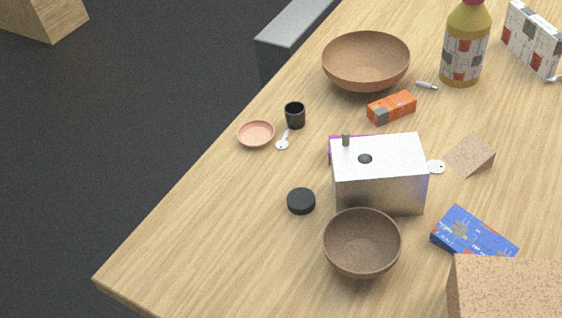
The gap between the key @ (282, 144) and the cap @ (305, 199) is 8 cm.
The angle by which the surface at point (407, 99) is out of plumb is 89 degrees.
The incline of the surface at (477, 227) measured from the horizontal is 13 degrees.
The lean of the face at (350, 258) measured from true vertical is 90 degrees.
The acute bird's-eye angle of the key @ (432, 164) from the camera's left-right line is 12 degrees.
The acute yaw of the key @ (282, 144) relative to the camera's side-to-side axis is 64 degrees.
